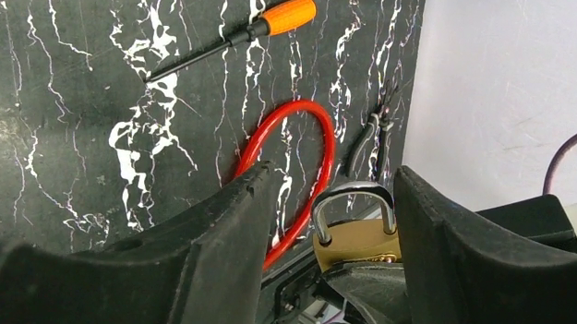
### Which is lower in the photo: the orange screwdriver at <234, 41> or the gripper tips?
the gripper tips

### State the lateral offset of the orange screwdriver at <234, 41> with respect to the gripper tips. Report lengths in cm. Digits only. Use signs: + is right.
-9.0

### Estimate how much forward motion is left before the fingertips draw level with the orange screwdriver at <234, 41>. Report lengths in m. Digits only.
0.199

